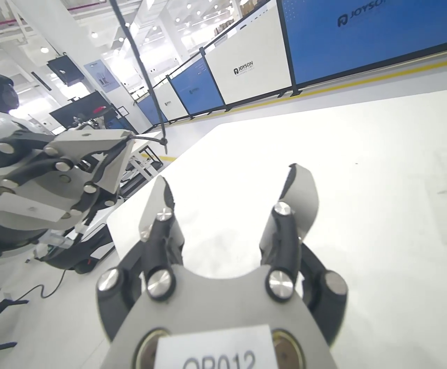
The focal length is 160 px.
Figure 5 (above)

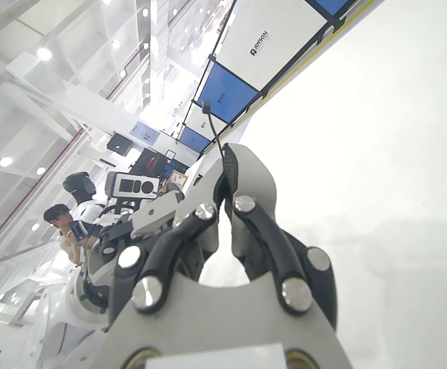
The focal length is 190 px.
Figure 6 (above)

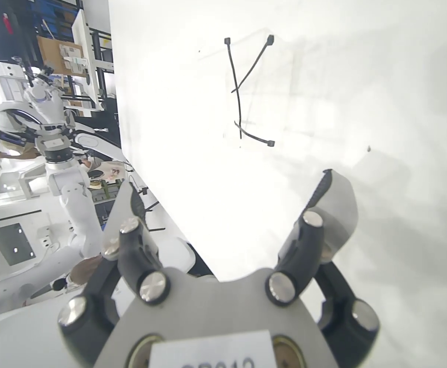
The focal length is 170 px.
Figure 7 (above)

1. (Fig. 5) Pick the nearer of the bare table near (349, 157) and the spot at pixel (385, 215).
The spot at pixel (385, 215)
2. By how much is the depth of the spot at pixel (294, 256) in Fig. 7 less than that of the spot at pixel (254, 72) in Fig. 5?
2.01 metres
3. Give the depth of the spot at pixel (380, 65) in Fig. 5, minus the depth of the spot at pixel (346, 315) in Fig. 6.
1.31 metres
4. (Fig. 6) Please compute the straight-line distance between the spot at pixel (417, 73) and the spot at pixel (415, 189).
0.13 metres
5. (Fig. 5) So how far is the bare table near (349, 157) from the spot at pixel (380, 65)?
1.95 metres
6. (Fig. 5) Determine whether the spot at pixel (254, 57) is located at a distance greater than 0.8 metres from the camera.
Yes
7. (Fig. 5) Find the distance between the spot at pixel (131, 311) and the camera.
0.05 metres
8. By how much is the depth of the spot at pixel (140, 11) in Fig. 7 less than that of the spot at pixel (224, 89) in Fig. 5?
2.17 metres
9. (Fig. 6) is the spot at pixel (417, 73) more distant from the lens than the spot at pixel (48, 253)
No
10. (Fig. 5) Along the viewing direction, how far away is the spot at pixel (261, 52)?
1.87 metres
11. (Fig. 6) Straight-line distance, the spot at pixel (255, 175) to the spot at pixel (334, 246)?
0.14 metres
